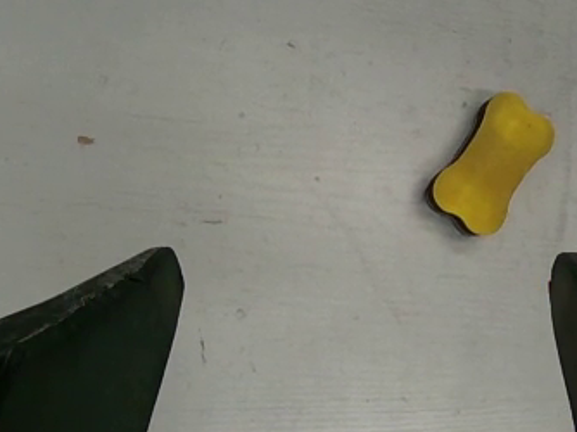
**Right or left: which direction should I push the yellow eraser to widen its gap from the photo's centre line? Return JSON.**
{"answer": "right"}

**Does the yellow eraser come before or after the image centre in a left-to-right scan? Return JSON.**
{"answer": "after"}

